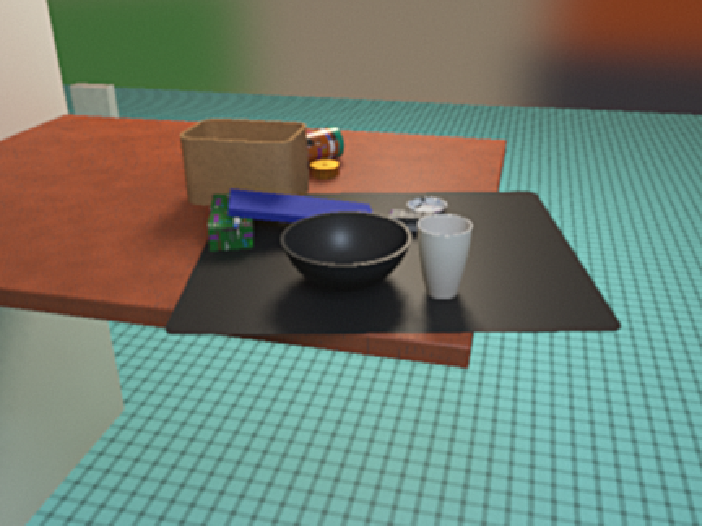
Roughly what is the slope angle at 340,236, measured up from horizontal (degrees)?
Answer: 56
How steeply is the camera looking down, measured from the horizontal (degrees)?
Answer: 27
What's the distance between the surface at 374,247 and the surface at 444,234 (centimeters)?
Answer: 11
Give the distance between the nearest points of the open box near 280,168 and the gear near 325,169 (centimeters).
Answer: 4
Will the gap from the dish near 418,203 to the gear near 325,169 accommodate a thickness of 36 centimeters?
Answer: No
